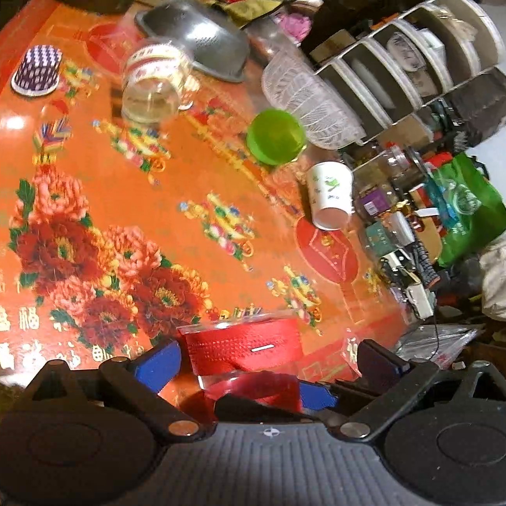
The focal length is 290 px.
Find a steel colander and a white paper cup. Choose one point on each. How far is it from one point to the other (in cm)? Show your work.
Steel colander: pixel (220, 46), depth: about 35.5 cm
White paper cup: pixel (330, 180), depth: about 36.6 cm
Offset in the image plane: about 29.1 cm
Depth offset = 36.6 - 35.5 = 1.1 cm
Straight-line distance = sqrt(offset in the image plane^2 + depth offset^2) = sqrt(29.1^2 + 1.1^2) = 29.1 cm
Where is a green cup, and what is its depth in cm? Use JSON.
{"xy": [276, 137], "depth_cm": 33.5}
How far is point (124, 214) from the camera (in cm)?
18.7
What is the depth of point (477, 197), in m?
0.837
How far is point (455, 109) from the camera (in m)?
0.800
